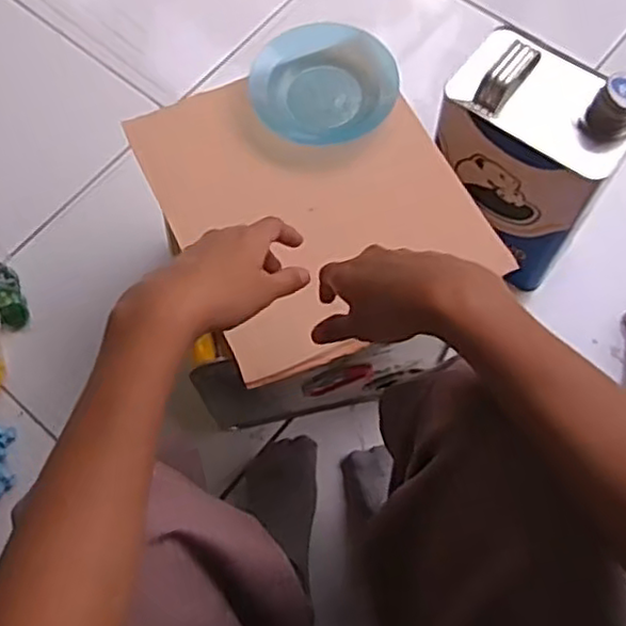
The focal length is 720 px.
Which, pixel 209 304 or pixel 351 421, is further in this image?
pixel 351 421

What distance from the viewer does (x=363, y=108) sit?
0.634 meters

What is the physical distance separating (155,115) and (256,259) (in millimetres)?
286

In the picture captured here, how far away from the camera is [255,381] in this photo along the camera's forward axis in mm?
555

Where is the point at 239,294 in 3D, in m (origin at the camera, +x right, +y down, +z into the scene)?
(-0.039, -0.010, 0.382)

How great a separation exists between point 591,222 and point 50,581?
94.4 cm

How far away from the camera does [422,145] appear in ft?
2.056

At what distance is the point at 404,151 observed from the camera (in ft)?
2.069

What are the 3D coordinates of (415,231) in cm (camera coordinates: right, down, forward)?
(8.7, -6.9, 61.6)

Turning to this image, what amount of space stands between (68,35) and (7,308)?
43.0 cm

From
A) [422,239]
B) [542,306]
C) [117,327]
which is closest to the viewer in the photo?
[117,327]

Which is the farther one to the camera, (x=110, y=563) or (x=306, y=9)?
(x=306, y=9)

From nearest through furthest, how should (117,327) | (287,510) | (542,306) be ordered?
(117,327) < (287,510) < (542,306)

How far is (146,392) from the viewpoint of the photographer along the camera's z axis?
0.336 metres

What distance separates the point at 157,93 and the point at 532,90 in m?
0.485

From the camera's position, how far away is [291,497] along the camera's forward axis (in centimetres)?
71.8

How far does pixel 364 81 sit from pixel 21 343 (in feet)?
1.606

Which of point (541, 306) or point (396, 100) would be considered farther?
point (541, 306)

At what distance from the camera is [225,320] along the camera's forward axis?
37.4 cm

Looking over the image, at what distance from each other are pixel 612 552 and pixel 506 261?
27.8 cm

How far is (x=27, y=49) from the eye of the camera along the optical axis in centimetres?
98.0

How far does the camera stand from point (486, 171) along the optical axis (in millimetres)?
703

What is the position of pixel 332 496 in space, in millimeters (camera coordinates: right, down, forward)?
(20, 192, 759)
